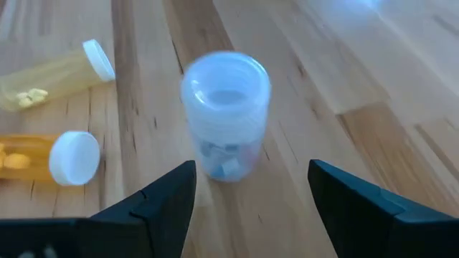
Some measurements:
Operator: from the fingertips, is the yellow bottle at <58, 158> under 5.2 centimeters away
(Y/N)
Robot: N
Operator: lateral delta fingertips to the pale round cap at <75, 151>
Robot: 8.7 centimeters left, roughly.
